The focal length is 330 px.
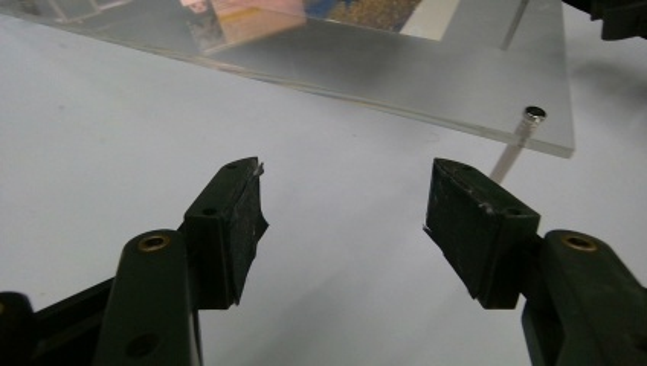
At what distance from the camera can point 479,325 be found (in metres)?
0.143

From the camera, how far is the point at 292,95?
0.715 ft

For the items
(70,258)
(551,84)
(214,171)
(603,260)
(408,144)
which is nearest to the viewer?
(603,260)

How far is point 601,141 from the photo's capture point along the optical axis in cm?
24.7

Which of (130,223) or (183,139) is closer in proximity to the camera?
(130,223)

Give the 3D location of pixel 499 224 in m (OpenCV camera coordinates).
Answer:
(0.039, 0.009, 0.073)

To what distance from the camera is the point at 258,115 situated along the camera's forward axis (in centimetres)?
20.1

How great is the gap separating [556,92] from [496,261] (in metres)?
0.272

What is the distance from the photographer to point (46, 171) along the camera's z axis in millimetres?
155

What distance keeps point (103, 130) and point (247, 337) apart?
0.134 metres

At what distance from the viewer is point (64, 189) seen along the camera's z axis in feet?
0.493

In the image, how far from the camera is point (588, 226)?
19.0cm

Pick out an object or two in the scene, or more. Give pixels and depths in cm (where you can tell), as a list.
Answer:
- clear acrylic panel (460, 78)
- white bench (115, 128): 17.8 cm
- thin metal post (521, 138): 13.1 cm

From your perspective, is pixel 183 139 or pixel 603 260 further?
pixel 183 139

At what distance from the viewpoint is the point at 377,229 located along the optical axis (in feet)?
0.538

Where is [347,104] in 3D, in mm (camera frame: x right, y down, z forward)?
(16, -53, 221)

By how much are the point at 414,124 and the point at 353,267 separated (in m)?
0.115
